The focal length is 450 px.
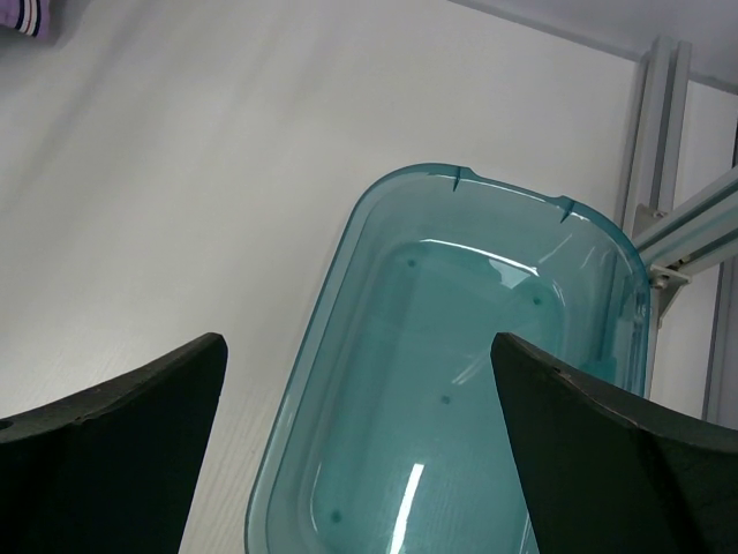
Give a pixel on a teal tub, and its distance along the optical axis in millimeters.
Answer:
[333,289], 354 millimeters

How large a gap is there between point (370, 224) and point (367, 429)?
0.178 metres

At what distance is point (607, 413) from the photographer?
0.269 feet

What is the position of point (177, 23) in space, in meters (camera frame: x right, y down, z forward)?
(-0.229, -0.307, 0.534)

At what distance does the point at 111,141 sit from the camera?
476 mm

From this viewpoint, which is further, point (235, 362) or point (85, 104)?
point (85, 104)

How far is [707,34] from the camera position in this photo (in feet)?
1.725

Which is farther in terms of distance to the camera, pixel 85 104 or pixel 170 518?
pixel 85 104

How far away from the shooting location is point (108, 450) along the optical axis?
0.267ft

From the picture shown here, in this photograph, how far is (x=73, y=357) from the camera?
1.318 feet

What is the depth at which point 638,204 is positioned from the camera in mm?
441

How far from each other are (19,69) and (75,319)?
12.18 inches

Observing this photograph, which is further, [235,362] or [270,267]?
[270,267]

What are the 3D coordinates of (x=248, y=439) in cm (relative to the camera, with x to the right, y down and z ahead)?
(-10.4, 13.6, 38.8)

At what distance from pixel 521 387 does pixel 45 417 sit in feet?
0.353

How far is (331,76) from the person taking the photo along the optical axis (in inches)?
20.42

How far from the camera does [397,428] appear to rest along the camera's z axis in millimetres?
396

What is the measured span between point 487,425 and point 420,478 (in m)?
0.075
